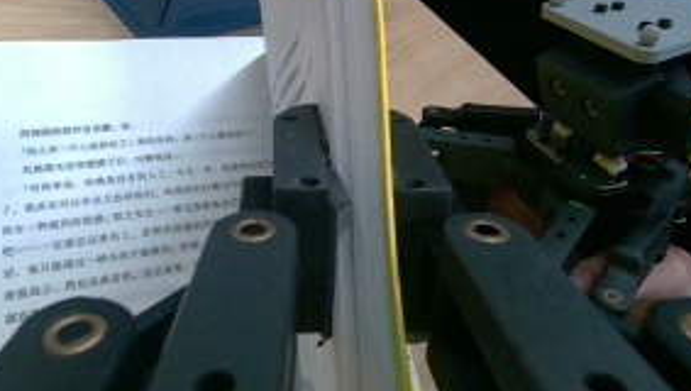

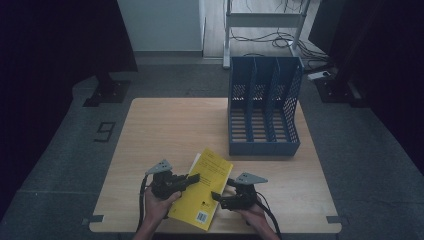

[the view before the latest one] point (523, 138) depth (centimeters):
22.8
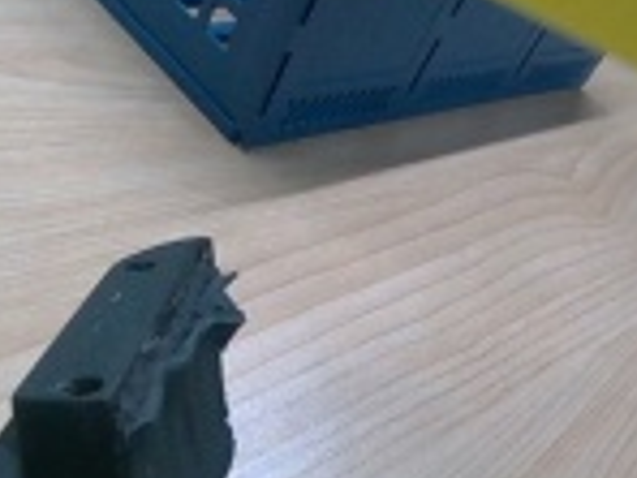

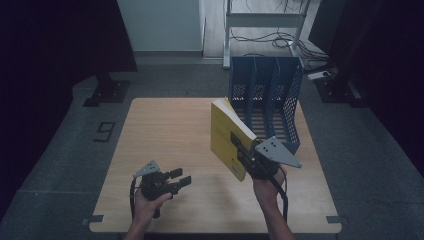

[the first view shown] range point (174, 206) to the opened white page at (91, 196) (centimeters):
3.0
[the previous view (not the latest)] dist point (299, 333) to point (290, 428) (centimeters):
3.6
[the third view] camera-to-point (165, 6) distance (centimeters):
33.9
